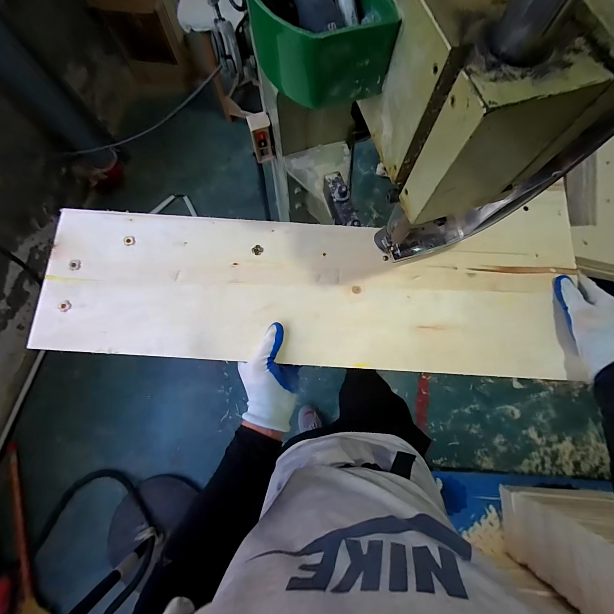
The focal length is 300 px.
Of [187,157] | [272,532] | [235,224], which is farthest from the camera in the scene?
[187,157]

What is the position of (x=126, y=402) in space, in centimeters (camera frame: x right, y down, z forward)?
(-83.6, 44.0, 137.2)

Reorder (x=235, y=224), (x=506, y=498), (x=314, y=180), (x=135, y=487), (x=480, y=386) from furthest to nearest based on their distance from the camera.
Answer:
1. (x=480, y=386)
2. (x=135, y=487)
3. (x=506, y=498)
4. (x=314, y=180)
5. (x=235, y=224)

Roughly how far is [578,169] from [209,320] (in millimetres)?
1838

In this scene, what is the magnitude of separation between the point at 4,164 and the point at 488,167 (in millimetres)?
1667

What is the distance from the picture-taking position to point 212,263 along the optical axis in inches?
17.94

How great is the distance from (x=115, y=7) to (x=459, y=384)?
249.2 cm

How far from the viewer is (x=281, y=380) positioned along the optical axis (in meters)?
0.411

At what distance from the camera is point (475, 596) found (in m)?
0.226

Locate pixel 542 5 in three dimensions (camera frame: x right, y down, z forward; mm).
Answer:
(115, -147, 145)

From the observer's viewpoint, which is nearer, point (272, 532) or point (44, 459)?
point (272, 532)

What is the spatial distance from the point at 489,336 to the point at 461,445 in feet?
3.680

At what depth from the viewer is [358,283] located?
45.4 centimetres

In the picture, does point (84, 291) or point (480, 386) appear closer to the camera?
point (84, 291)

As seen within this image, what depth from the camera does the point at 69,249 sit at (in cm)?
44.9

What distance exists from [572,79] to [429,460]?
1.443 m

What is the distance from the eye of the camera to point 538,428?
4.359 feet

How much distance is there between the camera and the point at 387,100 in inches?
9.96

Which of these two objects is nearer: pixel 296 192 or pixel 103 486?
pixel 296 192

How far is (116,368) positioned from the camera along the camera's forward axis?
1.390 meters

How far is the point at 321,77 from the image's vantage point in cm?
23.2

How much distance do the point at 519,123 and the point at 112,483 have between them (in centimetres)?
171.8

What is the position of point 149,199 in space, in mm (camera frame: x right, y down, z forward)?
(-895, -608, 1682)
